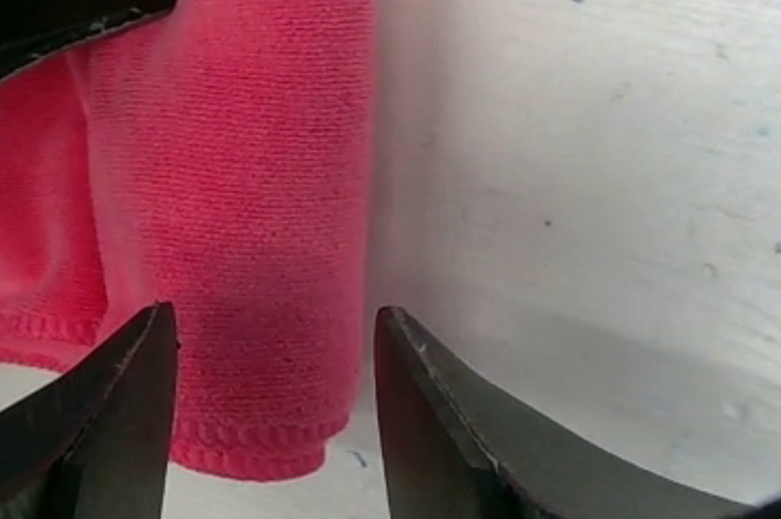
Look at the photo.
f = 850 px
From the end effector fingertips to the pink towel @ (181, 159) it is 1.8 inches.
